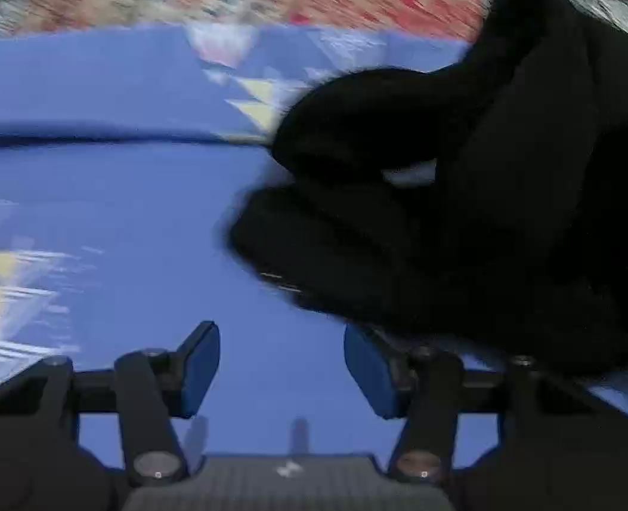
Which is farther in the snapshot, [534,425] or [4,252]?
[4,252]

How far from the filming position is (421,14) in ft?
1.56

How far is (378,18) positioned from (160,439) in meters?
0.51

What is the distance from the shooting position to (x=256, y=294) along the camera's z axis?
28.5cm

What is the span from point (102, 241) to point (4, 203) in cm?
11.9

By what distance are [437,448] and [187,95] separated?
412 millimetres

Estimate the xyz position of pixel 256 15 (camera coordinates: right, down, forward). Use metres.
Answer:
(-0.061, -0.260, 0.432)

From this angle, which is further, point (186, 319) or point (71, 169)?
point (71, 169)

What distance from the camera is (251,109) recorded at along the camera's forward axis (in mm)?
409

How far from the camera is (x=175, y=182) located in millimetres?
352

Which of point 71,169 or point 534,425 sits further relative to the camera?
point 71,169

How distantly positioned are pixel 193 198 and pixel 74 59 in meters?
0.24

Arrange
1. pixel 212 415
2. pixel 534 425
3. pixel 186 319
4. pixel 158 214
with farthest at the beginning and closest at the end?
pixel 158 214 > pixel 186 319 > pixel 212 415 > pixel 534 425

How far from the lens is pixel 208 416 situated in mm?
225

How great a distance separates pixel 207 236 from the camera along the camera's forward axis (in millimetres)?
315

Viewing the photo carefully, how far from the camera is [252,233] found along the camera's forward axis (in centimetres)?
30.2

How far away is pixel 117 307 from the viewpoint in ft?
0.86

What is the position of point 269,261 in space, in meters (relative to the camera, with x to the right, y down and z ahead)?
(-0.029, 0.004, 0.291)

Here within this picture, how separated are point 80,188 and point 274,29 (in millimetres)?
260

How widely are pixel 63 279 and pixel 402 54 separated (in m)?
0.39

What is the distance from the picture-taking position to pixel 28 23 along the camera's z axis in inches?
16.80

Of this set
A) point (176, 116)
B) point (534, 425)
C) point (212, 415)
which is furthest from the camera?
point (176, 116)

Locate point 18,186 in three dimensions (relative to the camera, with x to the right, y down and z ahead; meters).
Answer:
(-0.265, -0.059, 0.332)
